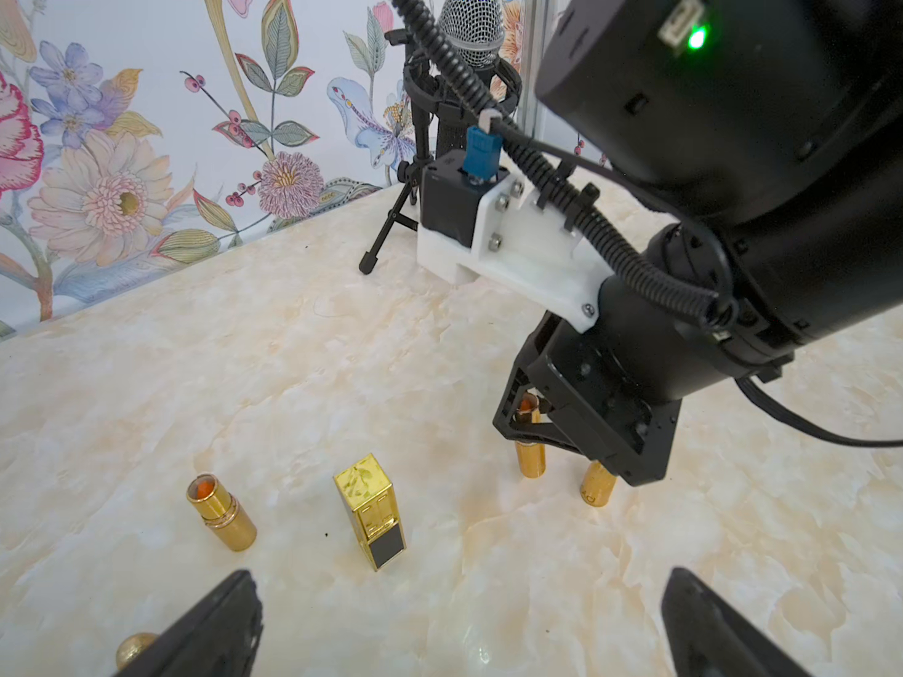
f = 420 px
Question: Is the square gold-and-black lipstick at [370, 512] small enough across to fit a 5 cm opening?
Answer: Yes

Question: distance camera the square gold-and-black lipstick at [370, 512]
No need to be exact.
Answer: Around 21 cm.

